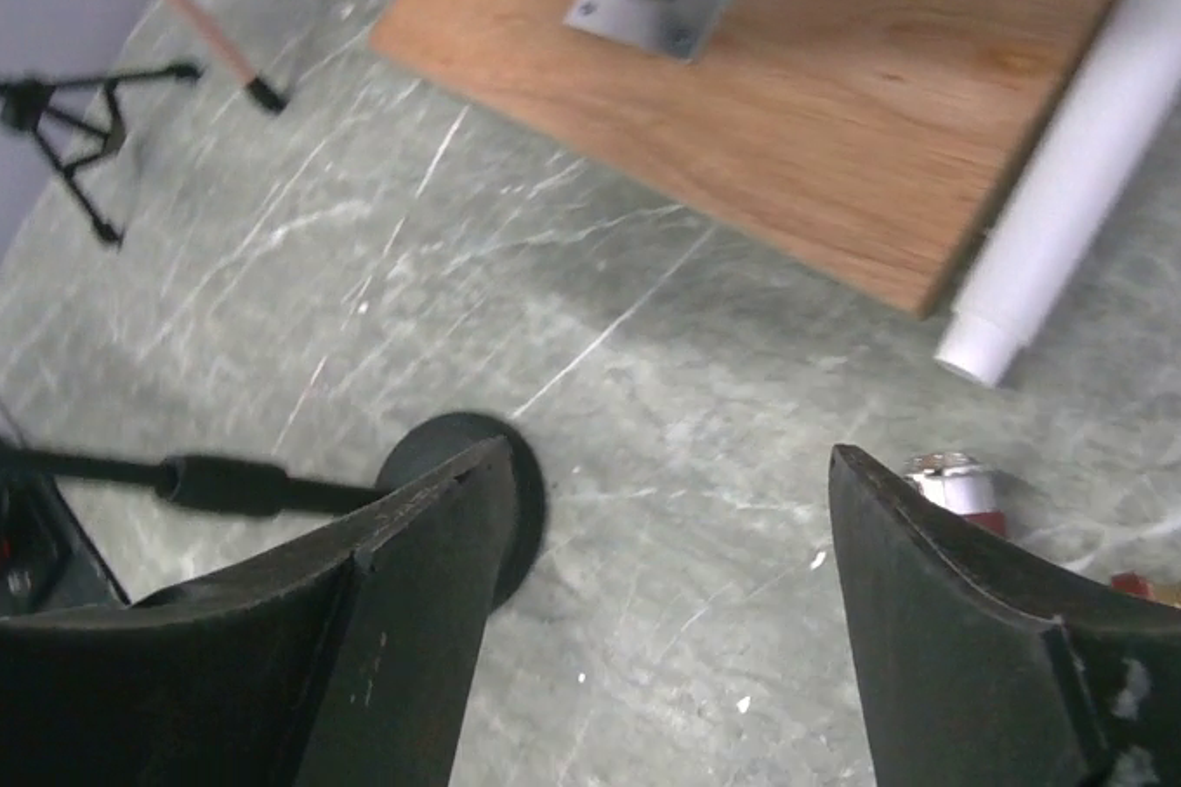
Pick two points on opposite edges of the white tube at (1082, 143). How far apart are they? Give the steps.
Real size ≈ 3.5 cm
Opposite edges: (1051, 124), (1131, 173)
Apparent size = √((1131 − 1051)² + (173 − 124)²) = 94 px
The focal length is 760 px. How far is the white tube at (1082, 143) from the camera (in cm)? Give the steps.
Depth = focal length × real size ÷ apparent size = 760 × 3.5 ÷ 94 = 28.3 cm
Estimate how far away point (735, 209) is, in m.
0.358
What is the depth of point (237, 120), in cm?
60.1
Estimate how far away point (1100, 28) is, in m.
0.310
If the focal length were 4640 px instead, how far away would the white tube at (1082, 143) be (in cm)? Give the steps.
Depth = focal length × real size ÷ apparent size = 4640 × 3.5 ÷ 94 = 172.8 cm
